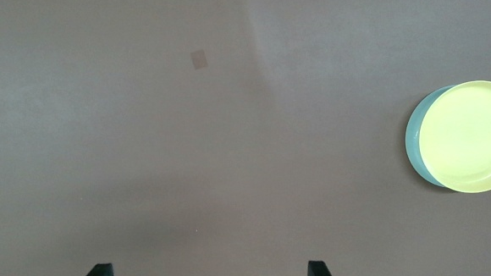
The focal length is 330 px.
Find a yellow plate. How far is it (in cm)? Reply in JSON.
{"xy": [460, 128], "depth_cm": 54.8}
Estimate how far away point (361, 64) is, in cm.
55.7
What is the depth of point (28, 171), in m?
0.593
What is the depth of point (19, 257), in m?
0.613
